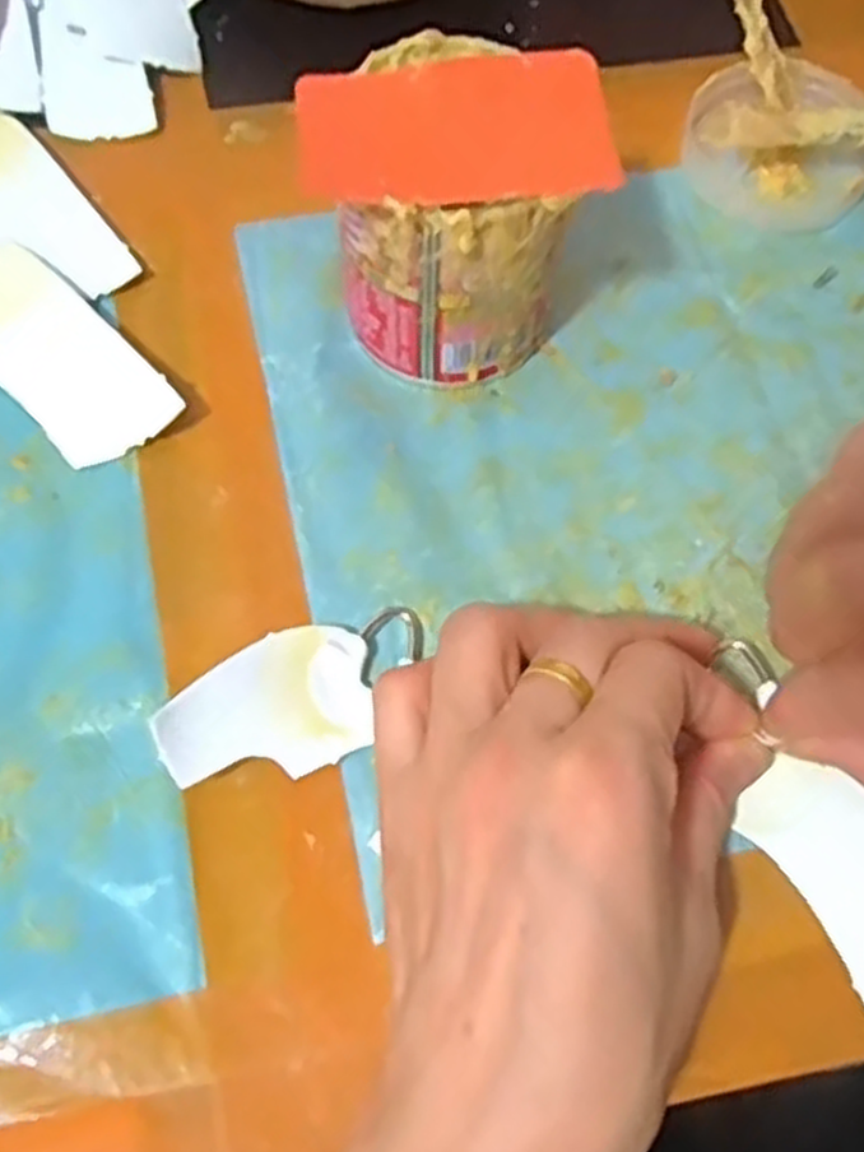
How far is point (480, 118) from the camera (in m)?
0.259
